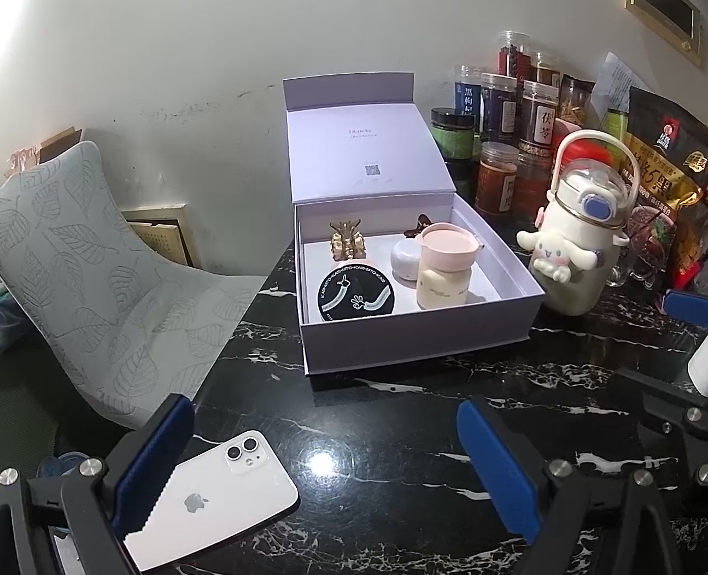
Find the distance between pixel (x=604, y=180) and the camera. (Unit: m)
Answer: Approx. 0.243 metres.
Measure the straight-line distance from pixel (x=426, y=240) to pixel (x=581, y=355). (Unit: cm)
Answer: Approx. 20.5 centimetres.
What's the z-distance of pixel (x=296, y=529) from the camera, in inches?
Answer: Approx. 7.1 inches.
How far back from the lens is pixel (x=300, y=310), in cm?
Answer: Approx. 26.8 centimetres.
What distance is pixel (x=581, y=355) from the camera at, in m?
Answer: Approx. 0.286 metres.
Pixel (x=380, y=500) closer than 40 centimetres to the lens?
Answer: Yes.
